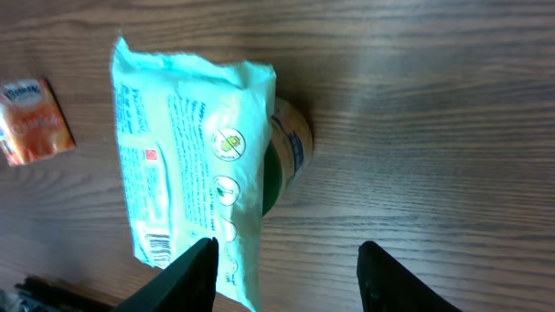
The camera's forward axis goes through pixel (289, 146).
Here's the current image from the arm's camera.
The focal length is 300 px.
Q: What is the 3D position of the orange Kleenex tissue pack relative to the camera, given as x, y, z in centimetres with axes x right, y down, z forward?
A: [-24.9, -0.9, 28.7]
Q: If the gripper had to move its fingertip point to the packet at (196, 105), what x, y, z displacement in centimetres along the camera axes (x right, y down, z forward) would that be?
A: [-3.4, -5.0, 1.4]
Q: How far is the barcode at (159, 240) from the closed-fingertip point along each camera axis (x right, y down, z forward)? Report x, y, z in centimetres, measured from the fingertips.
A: [-6.2, 1.0, 4.6]
